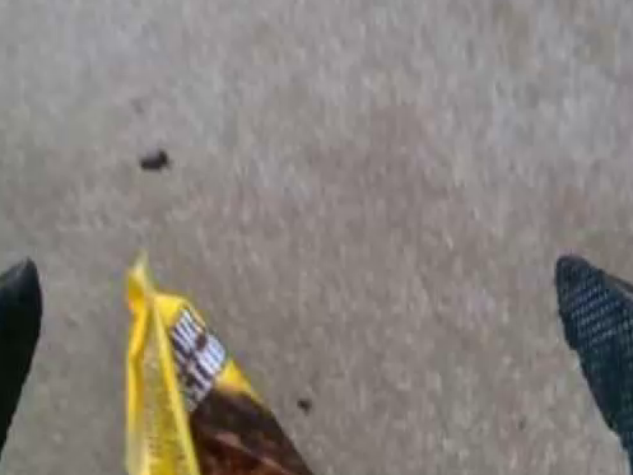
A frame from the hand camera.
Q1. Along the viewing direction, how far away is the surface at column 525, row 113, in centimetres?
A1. 30.1cm

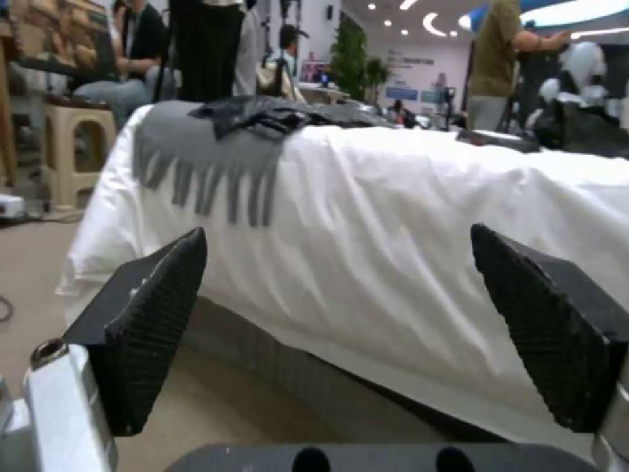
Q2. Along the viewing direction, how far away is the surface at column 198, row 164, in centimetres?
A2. 66.6cm

